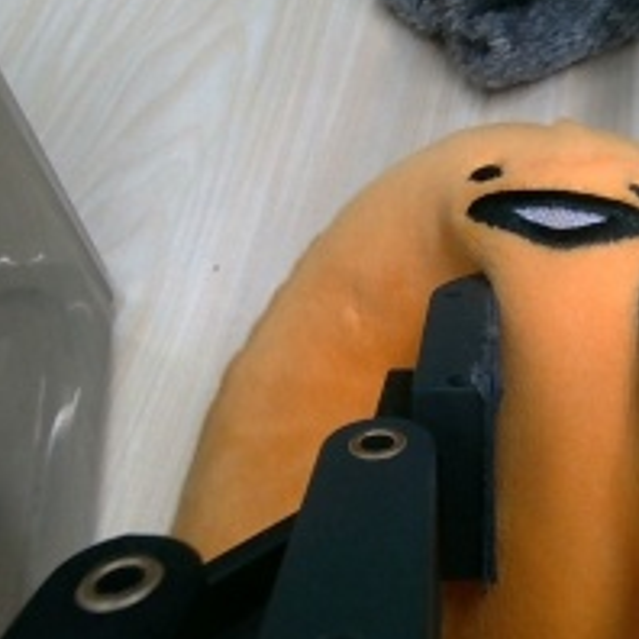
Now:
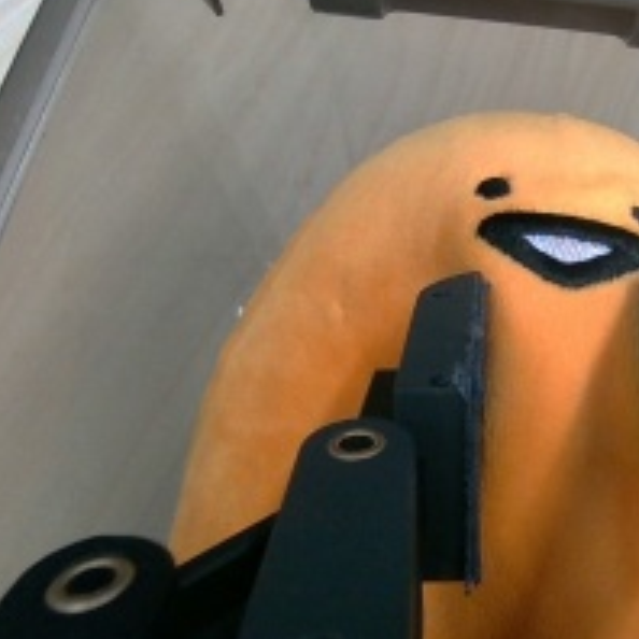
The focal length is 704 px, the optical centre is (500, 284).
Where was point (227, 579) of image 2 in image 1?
on the gripper
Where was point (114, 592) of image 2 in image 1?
on the gripper
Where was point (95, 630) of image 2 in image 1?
on the gripper
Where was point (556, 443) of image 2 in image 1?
moved
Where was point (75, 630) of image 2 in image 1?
on the gripper
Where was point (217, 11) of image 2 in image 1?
out of view
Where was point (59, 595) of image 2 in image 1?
on the gripper
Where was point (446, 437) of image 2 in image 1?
on the gripper
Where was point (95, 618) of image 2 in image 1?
on the gripper
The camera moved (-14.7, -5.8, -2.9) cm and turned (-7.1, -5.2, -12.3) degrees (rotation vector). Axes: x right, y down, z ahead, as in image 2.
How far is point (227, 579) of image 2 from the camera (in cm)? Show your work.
Same point in image 1: it moves with the camera, so can't triangulate
Depth by eye ≈ 6.5 cm
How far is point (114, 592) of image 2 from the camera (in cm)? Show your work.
Same point in image 1: it moves with the camera, so can't triangulate
Depth by eye ≈ 5.7 cm
